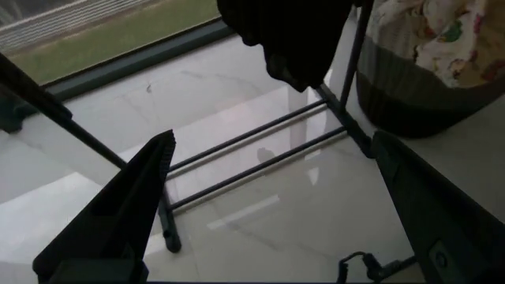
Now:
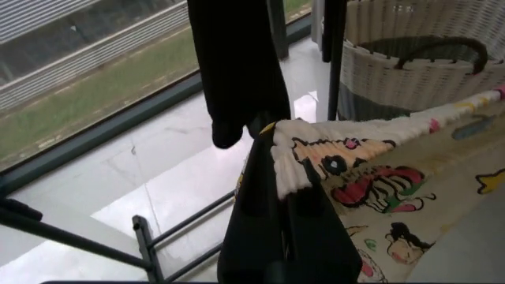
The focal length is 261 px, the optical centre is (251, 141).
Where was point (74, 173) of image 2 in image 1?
[89, 105]
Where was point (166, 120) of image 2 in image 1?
[181, 63]
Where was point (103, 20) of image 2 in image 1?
out of view
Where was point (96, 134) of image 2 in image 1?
[113, 69]
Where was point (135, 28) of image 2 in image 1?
out of view
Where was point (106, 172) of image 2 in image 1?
[120, 107]
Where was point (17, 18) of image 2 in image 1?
out of view
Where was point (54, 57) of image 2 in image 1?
out of view
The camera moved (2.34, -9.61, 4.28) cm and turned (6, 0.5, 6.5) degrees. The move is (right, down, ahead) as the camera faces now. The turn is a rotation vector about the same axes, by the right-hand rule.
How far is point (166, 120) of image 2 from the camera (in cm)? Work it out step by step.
Same point in image 1: (181, 63)
Lens distortion: small
Corrected for the turn = (181, 63) rotated by (-6, -0.5, -6.5) degrees = (174, 100)
Disparity in y = 100 - 120 = -20 px
Pixels from centre = 100 - 141 = -41 px
Depth = (focal length · move down - pixels from centre · move ahead) / disparity = (261 · (-9.61) - (-41) · 4.28) / (-20) = (-2508.21 - (-175.48)) / (-20) = -2332.73 / (-20) = 116.6 cm
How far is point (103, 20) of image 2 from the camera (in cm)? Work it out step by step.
Same point in image 1: out of view, so can't triangulate
Depth by eye ≈ 98.8 cm
